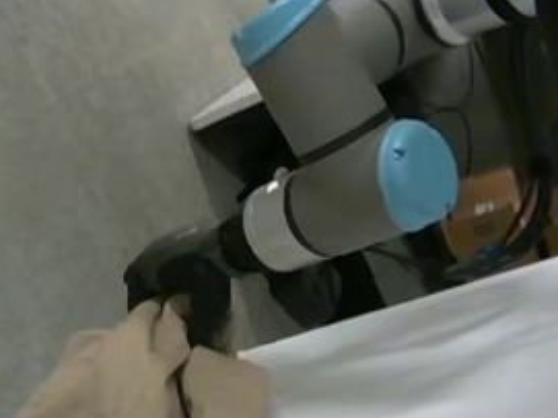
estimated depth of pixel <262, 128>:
199.0 cm
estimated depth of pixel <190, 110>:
181.9 cm
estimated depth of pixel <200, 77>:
195.2 cm
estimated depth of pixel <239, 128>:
199.0 cm
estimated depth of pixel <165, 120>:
168.6 cm
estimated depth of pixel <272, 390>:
65.9 cm
